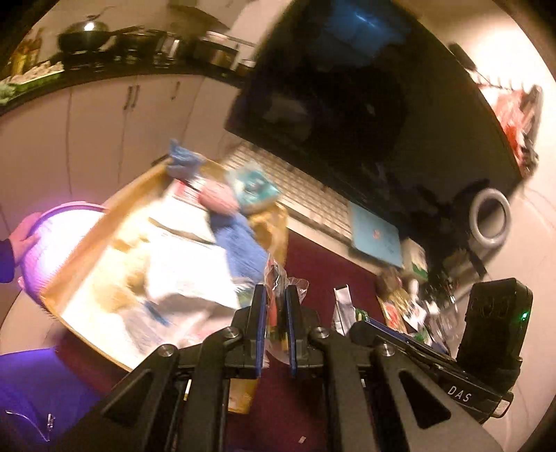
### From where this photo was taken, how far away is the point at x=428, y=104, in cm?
29.6

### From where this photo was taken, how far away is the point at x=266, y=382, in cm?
17.5

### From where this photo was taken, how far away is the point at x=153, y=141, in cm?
115.1

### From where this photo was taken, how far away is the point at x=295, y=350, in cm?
7.4

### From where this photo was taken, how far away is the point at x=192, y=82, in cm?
112.0

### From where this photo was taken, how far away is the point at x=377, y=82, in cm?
30.0

